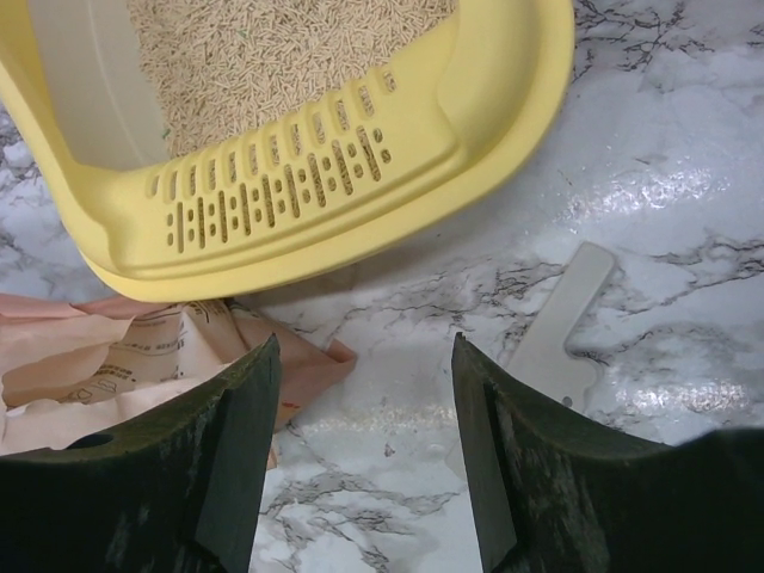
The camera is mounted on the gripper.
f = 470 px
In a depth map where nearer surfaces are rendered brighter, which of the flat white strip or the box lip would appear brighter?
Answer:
the box lip
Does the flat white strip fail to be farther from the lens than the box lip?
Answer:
no
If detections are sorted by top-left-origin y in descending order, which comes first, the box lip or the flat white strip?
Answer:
the flat white strip
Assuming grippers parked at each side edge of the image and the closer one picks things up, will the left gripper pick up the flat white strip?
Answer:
no
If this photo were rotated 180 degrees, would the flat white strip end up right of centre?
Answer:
no
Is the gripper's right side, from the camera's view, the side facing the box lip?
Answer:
yes
